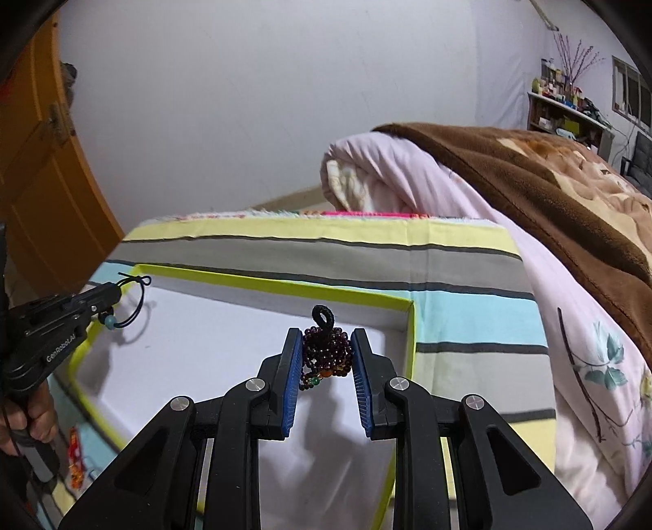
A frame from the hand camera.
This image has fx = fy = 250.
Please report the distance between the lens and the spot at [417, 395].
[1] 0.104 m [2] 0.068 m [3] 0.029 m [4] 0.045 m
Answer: 2
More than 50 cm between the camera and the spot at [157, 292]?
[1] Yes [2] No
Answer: 2
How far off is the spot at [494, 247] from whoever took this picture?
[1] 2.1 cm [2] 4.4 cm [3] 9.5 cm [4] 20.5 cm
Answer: 4
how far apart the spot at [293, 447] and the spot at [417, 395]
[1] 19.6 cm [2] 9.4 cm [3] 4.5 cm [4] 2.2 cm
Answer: 2
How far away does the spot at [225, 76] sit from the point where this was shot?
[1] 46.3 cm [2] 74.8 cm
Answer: 2
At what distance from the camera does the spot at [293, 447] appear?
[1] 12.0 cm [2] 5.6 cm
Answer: 1
